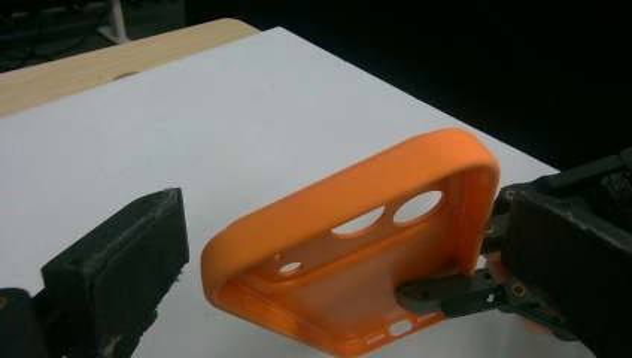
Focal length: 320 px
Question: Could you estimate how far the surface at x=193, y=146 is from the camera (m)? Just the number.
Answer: 0.294

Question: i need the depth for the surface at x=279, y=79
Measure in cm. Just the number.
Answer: 40.3

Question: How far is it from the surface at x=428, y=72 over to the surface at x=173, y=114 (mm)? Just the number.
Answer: 613

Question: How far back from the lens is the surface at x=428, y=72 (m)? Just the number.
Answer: 0.744

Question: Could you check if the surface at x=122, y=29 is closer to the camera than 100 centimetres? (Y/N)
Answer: N

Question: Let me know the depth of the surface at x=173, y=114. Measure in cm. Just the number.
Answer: 31.6

